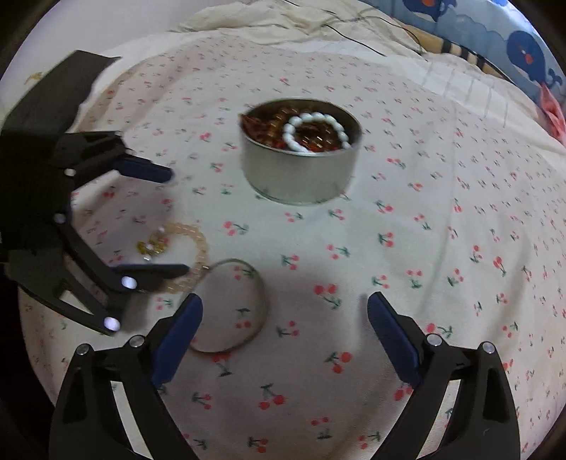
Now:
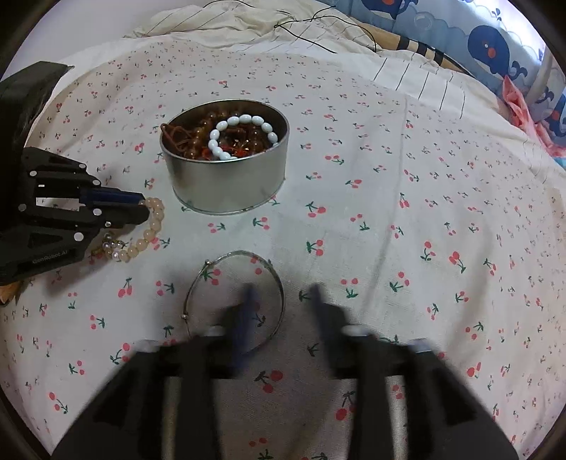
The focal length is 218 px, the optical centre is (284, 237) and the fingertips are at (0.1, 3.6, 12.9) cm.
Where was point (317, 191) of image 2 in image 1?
[383, 191]
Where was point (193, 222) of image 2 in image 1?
[269, 211]
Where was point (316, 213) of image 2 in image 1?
[384, 210]
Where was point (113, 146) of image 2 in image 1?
[173, 134]
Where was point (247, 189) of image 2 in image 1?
[322, 183]
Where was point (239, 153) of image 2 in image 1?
[312, 149]
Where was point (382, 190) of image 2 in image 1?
[439, 194]
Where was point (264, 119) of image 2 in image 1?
[335, 119]
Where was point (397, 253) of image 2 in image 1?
[453, 252]
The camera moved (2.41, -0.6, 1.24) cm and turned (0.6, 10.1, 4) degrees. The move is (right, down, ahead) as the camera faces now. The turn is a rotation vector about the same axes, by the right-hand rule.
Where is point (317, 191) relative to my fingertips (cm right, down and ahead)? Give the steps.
Match in image 1: (383, 191)
Lens distortion: too large to triangulate
Depth: about 16.2 cm
Right of the camera = (x - centre x) * depth / focal length = (317 - 284) * 16.2 / 218 = 2.5 cm
Down from the camera = (y - centre y) * depth / focal length = (191 - 237) * 16.2 / 218 = -3.4 cm
Offset = (right, down, depth) - fingertips = (2.5, -3.4, 16.2) - (0.1, 3.6, 12.9) = (2.4, -7.0, 3.3) cm
Would the fingertips close on that exact spot? no
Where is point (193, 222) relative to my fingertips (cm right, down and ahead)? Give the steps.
Match in image 1: (269, 211)
Lens distortion: too large to triangulate
Depth: about 14.2 cm
Right of the camera: about -6.3 cm
Down from the camera: about -1.0 cm
Offset = (right, down, depth) - fingertips = (-6.3, -1.0, 14.2) - (0.1, 3.6, 12.9) = (-6.4, -4.6, 1.3) cm
Would the fingertips close on that exact spot? no
